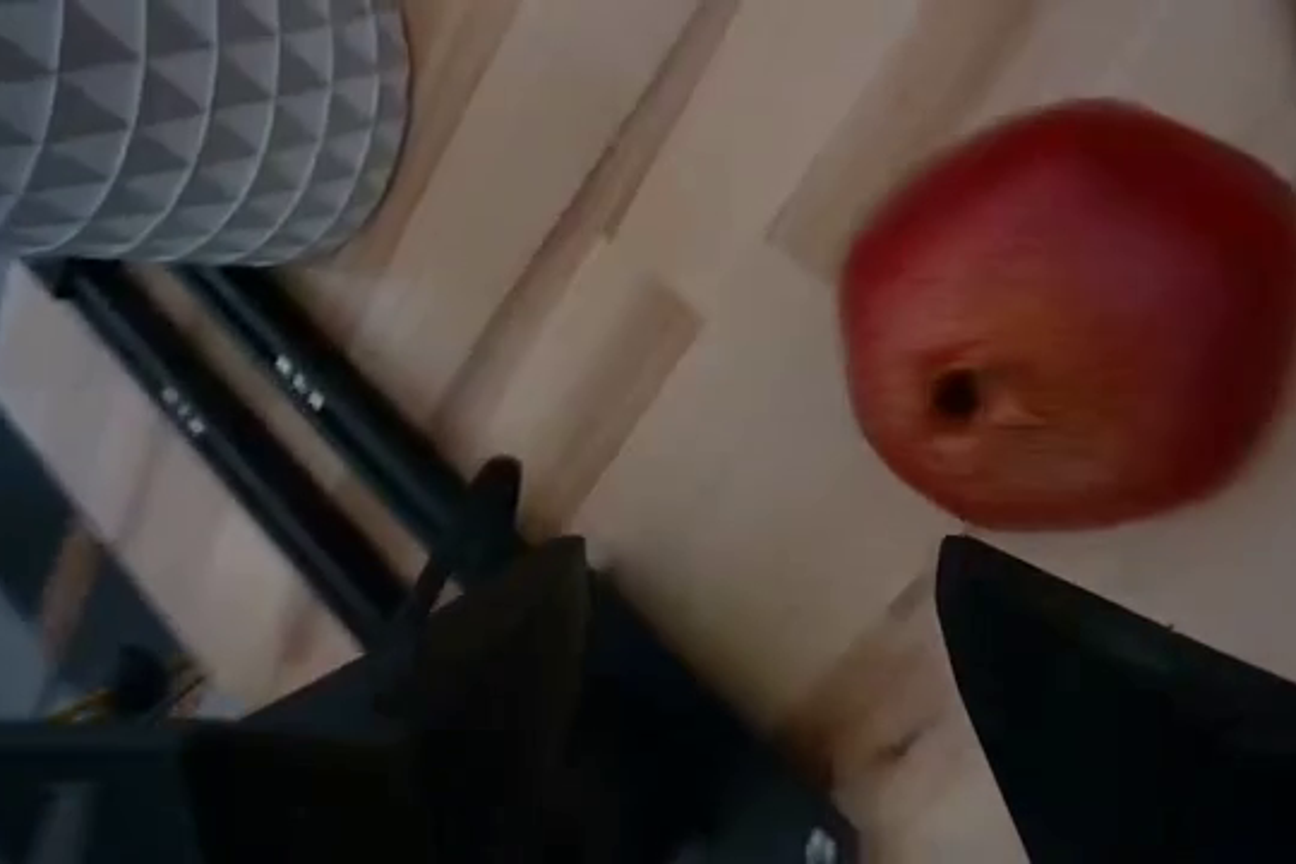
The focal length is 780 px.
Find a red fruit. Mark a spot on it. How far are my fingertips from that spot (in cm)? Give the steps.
Where the fingertips would meet: pixel (773, 575), depth ≈ 11.0 cm
Red fruit: pixel (1076, 289), depth ≈ 14.1 cm
Ahead = object depth - fingertip depth = 14.1 - 11.0 = 3.1 cm
Right of the fingertips ≈ 5.8 cm
Down from the fingertips ≈ -4.6 cm
Total distance = sqrt(ahead^2 + right^2 + down^2) = sqrt(3.1^2 + 5.8^2 + (-4.6)^2) = 8.0 cm
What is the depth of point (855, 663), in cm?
23.4
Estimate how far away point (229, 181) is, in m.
0.23
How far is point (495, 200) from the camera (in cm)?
26.2
